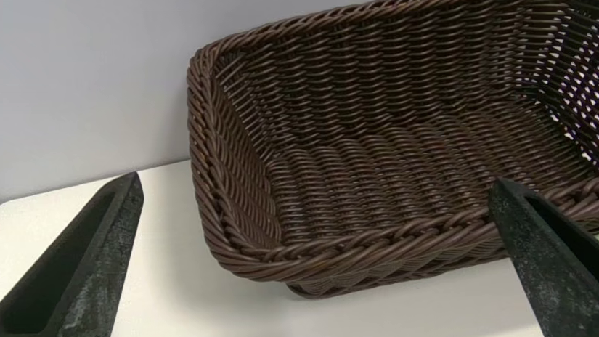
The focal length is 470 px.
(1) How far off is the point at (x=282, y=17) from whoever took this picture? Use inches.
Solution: 13.5 inches
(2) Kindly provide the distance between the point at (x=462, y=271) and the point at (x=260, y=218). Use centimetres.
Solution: 13.8 centimetres
